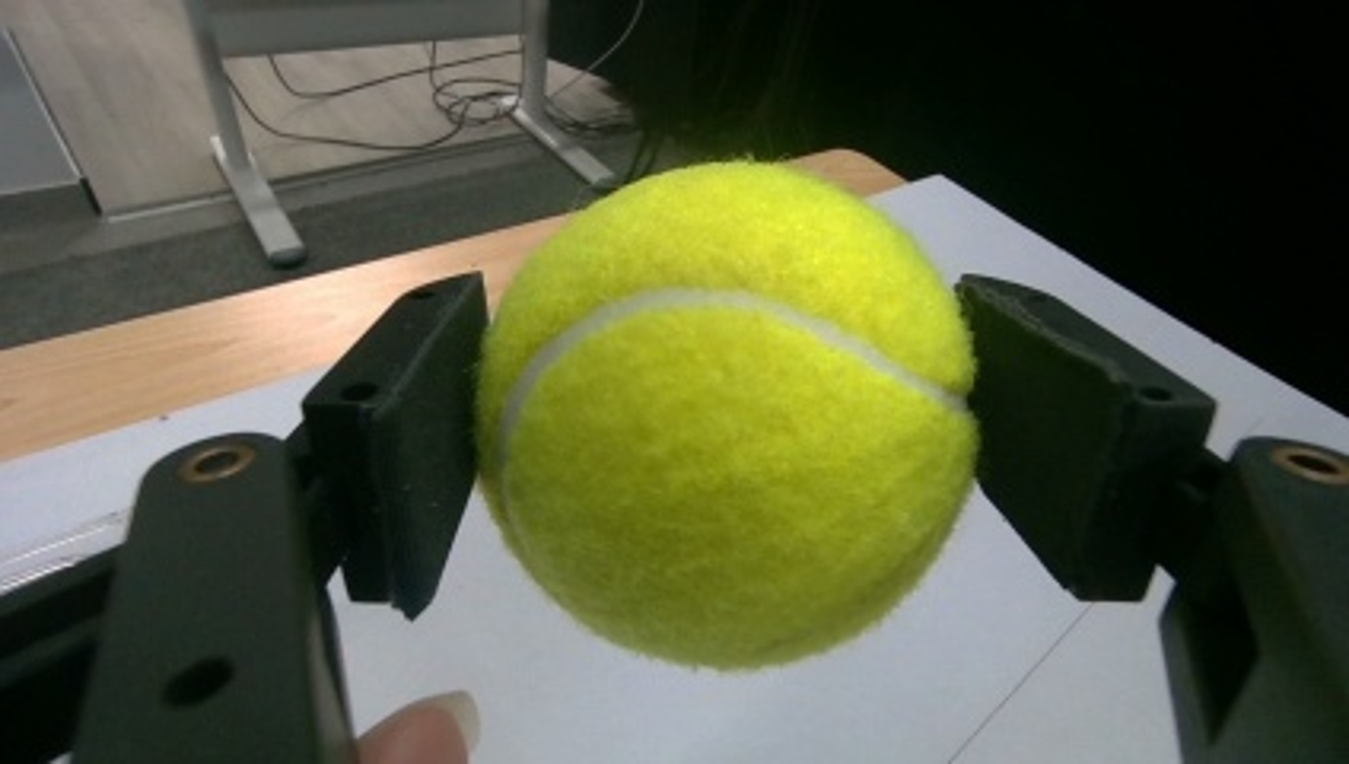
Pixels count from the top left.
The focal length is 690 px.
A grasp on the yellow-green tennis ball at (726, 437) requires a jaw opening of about 67 millimetres.
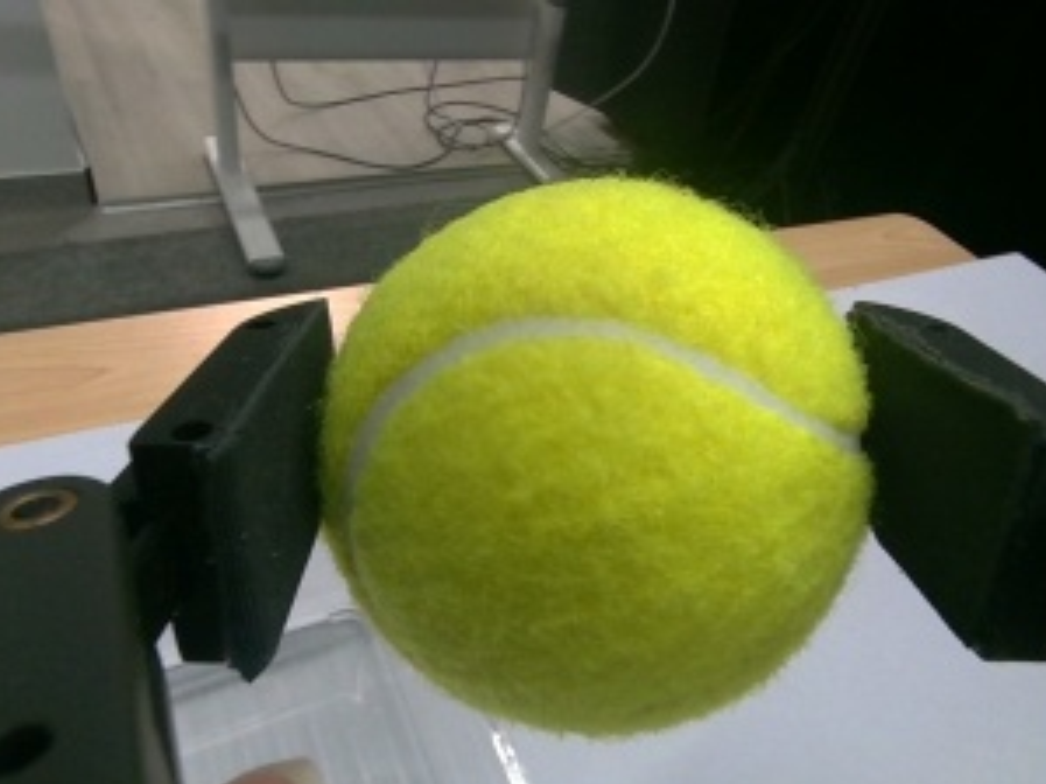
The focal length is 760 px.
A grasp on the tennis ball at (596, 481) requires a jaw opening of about 67 millimetres.
